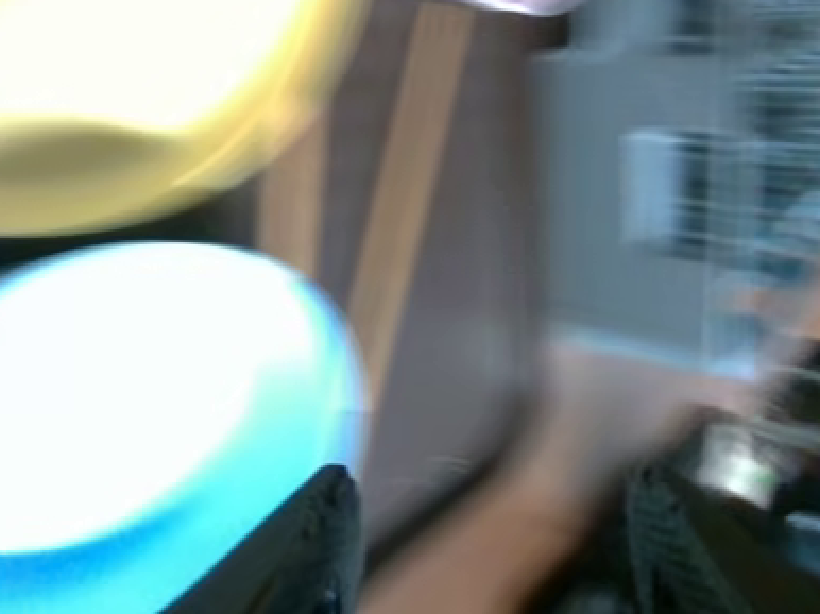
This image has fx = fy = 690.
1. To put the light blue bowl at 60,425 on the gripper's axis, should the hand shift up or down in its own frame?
down
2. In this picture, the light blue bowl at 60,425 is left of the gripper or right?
left
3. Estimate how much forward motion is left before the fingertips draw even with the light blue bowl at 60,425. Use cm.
7.9 cm
